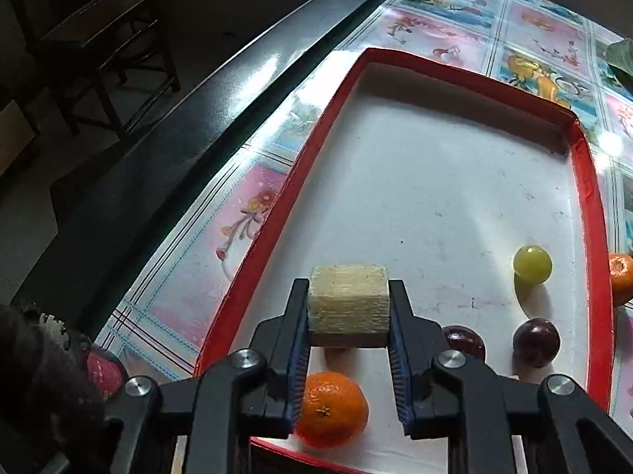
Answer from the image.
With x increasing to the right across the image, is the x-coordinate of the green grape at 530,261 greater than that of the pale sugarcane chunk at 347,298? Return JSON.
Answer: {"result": "yes"}
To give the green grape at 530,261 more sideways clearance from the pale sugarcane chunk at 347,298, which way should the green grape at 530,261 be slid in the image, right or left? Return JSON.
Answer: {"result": "right"}
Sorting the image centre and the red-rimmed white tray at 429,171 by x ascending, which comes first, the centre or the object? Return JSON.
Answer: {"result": "the centre"}
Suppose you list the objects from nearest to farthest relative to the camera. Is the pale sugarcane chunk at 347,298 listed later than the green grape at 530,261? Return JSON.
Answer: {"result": "no"}
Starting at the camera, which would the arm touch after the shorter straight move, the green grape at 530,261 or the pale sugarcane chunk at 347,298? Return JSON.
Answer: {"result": "the pale sugarcane chunk"}
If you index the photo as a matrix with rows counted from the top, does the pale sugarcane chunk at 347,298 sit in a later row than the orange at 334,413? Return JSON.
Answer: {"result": "no"}
